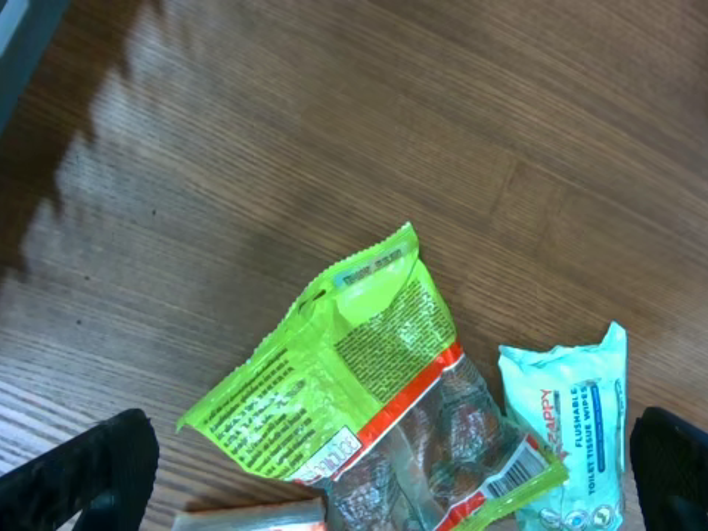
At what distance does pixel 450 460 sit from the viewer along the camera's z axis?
0.242 metres

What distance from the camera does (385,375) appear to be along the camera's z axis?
237mm

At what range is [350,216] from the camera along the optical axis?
0.264 m

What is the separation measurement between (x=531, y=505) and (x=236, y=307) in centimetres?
19.7

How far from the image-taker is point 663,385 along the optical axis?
0.953 ft

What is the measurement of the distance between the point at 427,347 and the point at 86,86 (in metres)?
0.214

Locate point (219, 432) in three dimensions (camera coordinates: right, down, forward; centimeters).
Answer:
(-6.3, 7.9, 23.0)

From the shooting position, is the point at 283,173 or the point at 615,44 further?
the point at 615,44

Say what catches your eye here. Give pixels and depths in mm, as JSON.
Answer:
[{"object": "green packet", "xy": [338, 354], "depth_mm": 237}]

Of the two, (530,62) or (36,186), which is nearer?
(36,186)

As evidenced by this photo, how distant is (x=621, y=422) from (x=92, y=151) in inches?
12.43

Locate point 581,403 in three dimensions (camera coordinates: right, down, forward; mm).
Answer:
(125, 76, 250)

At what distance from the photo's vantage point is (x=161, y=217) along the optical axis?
252mm

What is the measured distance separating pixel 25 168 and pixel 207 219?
0.086m

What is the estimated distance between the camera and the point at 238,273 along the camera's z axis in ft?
0.842

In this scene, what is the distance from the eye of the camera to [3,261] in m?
0.243

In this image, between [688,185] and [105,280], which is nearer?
[105,280]

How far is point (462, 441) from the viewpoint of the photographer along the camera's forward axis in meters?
0.243
